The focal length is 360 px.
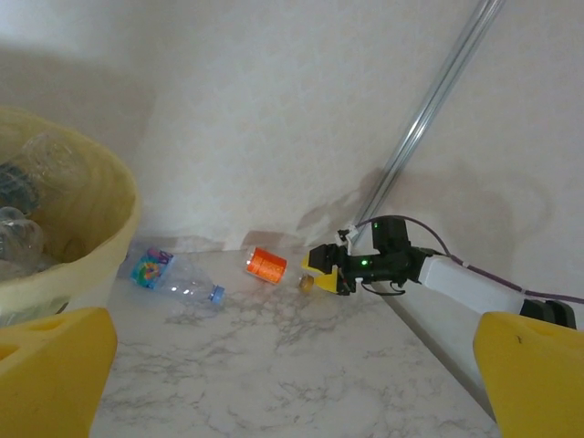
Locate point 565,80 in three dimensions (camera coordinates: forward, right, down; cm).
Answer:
(65.9, 51.1, -25.5)

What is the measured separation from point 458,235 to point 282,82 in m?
0.534

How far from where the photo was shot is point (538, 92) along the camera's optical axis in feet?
2.274

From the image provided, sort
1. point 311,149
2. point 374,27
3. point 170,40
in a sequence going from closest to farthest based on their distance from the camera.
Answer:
point 170,40 → point 374,27 → point 311,149

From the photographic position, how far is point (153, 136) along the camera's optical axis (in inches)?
22.04

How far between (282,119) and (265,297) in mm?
362

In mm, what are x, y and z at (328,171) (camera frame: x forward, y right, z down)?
(837, 89, -108)

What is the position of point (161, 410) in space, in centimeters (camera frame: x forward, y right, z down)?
(47.6, -17.4, 25.9)

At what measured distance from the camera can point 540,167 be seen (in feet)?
2.286

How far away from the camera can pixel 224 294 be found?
70.4 centimetres

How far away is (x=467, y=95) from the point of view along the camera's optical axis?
0.804 meters

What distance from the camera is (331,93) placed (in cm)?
69.1

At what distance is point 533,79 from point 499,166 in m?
0.177

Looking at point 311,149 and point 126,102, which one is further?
point 311,149

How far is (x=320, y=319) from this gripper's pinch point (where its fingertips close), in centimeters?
69.1

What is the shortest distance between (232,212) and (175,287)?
7.89 inches

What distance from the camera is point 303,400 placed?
577mm

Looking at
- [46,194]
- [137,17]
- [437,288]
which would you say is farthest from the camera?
[437,288]

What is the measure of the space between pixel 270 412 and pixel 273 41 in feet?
1.882

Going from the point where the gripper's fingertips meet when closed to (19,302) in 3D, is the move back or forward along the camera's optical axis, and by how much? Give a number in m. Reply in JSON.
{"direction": "forward", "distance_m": 0.120}

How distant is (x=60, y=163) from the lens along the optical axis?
0.383 metres

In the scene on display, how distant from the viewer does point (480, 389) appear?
30.72 inches

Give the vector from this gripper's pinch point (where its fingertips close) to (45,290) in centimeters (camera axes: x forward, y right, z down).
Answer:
(13.2, -15.9, 1.7)

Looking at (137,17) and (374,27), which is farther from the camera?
(374,27)

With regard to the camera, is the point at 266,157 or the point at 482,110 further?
the point at 482,110

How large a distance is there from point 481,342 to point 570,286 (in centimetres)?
74.8

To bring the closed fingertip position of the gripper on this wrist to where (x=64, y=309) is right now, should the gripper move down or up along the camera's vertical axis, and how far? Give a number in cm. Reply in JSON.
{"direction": "down", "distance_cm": 3.8}
